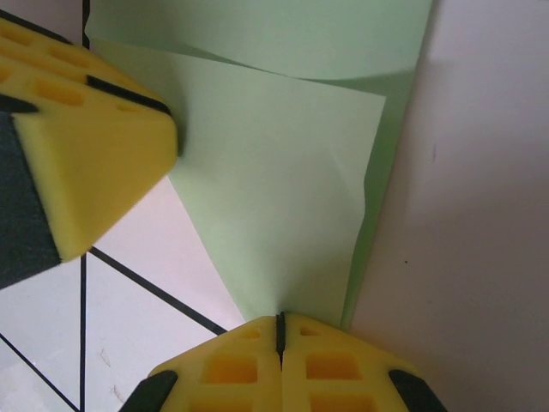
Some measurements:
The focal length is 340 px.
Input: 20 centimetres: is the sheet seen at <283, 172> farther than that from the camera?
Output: no
